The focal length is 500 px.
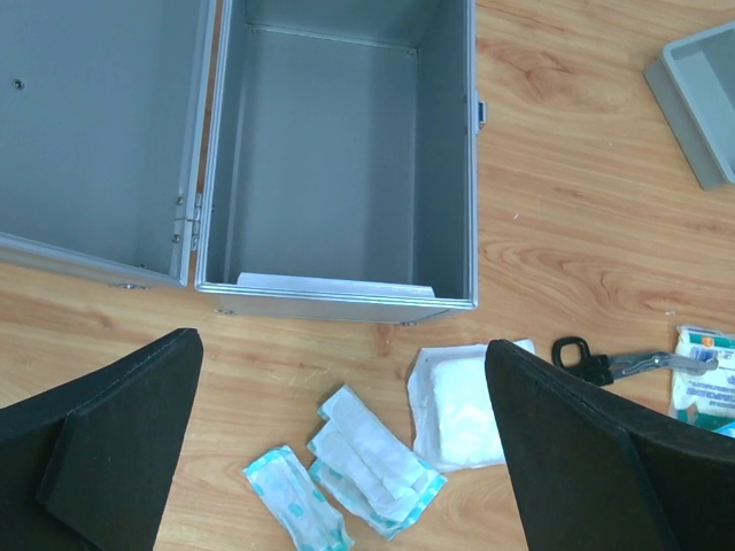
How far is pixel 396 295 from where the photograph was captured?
0.926 feet

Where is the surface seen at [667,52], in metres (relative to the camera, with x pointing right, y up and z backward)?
(0.274, 0.205, -0.465)

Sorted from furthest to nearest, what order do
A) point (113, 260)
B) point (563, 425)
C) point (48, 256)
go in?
point (113, 260) → point (48, 256) → point (563, 425)

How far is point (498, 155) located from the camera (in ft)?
1.466

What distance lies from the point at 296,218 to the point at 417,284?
0.109 metres

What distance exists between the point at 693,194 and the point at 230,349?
44.8 centimetres

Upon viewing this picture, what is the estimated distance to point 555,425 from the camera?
10.0cm

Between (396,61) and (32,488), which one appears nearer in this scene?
(32,488)

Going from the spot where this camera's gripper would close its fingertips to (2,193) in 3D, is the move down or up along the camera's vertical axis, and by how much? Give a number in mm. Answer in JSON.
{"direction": "up", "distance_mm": 55}

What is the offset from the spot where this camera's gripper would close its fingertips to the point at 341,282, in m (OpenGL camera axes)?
(-0.007, 0.016, -0.133)

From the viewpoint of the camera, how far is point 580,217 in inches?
17.80

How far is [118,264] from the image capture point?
0.709 feet

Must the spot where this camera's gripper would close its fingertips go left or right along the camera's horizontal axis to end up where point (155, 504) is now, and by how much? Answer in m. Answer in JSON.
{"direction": "left", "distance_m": 0.042}

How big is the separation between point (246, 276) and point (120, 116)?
10.8 cm

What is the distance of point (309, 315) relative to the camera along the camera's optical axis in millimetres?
363

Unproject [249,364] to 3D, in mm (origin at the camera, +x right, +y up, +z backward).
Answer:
(-89, -67, -370)

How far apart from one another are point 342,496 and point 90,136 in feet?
0.944

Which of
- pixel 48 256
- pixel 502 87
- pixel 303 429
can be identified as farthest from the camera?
pixel 502 87

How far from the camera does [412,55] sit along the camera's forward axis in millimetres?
440

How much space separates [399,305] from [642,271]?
0.283m

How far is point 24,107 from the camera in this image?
8.47 inches

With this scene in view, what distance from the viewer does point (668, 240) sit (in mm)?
467

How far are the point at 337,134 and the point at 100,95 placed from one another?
0.200m

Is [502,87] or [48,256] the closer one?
[48,256]

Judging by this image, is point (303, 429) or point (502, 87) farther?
point (502, 87)

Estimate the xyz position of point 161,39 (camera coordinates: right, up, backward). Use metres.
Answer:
(-0.123, 0.140, -0.287)

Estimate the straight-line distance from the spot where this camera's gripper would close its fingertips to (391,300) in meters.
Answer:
0.134
